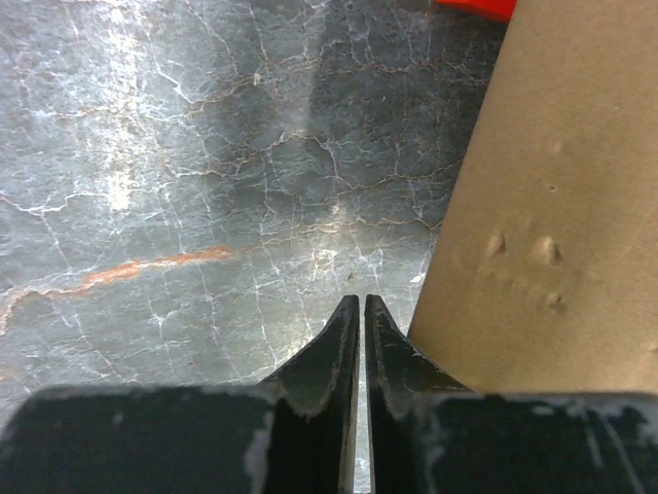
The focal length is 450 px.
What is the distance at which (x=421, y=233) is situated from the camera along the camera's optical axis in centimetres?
18.5

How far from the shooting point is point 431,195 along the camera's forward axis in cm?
17.7

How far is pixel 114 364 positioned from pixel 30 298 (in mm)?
41

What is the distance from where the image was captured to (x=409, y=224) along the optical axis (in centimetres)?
18.2

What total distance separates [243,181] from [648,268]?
12.4 centimetres

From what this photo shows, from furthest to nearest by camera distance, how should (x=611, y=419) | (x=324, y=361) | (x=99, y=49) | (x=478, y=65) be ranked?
1. (x=478, y=65)
2. (x=99, y=49)
3. (x=324, y=361)
4. (x=611, y=419)

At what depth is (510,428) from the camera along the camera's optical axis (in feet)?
0.103

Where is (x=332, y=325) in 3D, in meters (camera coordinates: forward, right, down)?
(0.112, 0.001, 0.020)

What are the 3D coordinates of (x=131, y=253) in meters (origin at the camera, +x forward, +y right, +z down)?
(0.164, -0.070, 0.002)

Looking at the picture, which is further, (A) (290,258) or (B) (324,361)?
(A) (290,258)

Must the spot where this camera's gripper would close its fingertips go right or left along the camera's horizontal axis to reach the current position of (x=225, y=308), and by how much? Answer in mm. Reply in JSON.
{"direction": "left", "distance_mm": 52}

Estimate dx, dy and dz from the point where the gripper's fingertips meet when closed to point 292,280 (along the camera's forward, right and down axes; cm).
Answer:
(3.5, -2.5, -0.5)

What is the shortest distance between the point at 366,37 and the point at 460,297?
0.298 feet

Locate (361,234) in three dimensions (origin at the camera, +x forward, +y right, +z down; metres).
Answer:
(0.180, 0.013, -0.005)

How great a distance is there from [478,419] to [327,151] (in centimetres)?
13.6

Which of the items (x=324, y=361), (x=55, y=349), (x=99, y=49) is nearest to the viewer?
(x=324, y=361)

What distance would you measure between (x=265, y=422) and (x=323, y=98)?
13.2 centimetres

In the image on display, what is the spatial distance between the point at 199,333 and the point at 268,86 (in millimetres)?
103

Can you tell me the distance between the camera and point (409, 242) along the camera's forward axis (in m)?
0.187

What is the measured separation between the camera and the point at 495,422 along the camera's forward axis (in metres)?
0.032

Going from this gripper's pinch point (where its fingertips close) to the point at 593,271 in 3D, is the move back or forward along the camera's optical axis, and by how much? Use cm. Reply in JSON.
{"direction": "back", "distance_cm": 6.6}

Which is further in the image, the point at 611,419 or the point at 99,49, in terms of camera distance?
the point at 99,49

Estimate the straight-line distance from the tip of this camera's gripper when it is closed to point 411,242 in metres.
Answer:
0.050

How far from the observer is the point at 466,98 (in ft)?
0.524

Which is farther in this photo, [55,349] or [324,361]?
[55,349]

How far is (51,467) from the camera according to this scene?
0.033 meters

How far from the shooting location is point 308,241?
17.6cm
